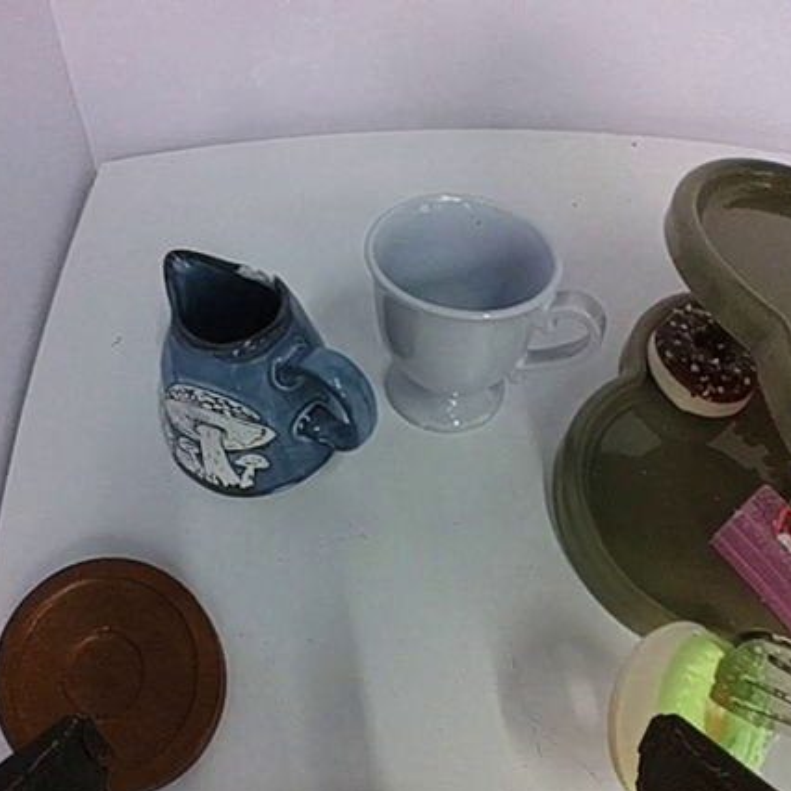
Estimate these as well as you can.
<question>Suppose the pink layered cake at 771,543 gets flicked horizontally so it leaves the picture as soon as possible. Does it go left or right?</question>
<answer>Right</answer>
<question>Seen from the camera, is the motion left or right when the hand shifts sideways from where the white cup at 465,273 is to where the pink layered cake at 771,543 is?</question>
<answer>Right</answer>
